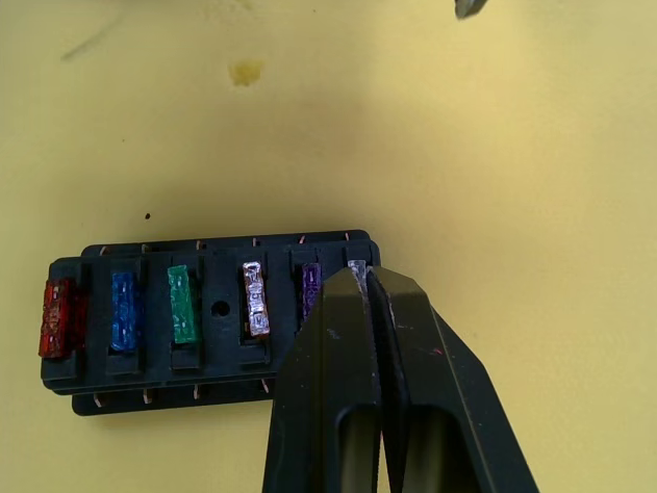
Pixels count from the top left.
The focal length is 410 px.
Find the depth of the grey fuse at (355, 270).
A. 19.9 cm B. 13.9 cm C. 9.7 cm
C.

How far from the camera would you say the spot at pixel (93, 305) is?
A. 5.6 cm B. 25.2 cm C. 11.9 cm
C.

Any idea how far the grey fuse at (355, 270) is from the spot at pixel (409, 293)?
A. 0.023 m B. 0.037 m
A.

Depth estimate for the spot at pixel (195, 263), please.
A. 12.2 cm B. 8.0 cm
A.

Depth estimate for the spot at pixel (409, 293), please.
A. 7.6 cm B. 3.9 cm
A.

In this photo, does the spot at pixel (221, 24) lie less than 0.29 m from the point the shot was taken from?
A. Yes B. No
A.

